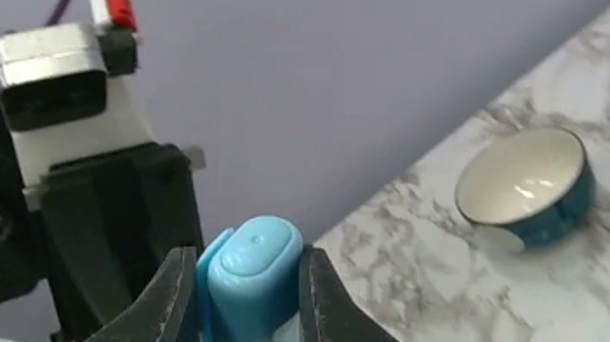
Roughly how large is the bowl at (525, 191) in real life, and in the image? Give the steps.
Physical span ≈ 10.9 cm
Opposite edges: (460, 212), (589, 169)
Span in pixels = √((589 - 460)² + (212 - 169)²) = 136 px
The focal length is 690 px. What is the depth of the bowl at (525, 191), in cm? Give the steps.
Depth = focal length · physical span / span in pixels = 690 · 10.9 / 136 = 55.3 cm
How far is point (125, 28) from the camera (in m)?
0.285
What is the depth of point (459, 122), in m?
0.830
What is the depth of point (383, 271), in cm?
69.3
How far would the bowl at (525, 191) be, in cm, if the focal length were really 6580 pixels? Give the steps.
Depth = focal length · physical span / span in pixels = 6580 · 10.9 / 136 = 527.4 cm
